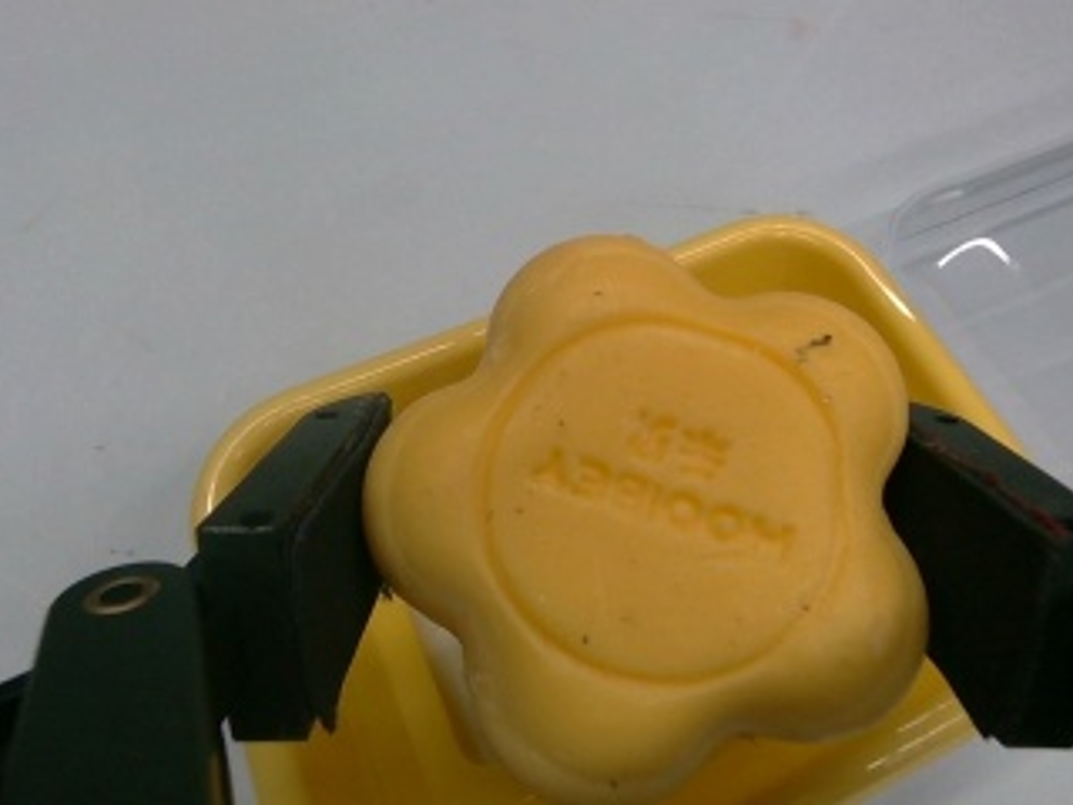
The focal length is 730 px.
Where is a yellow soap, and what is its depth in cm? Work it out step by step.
Position in the image: (628, 524)
Opposite edges: (562, 245), (729, 737)
Span in pixels = sqrt((729 - 562)**2 + (737 - 245)**2) = 520 px
Physical span ~ 4.9 cm
Depth = focal length * physical span / span in pixels = 730 * 4.9 / 520 = 6.9 cm
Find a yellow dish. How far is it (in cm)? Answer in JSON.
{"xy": [393, 759], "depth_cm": 12.2}
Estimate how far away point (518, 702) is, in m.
0.06
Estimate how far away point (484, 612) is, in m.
0.07
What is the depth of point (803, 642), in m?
0.06
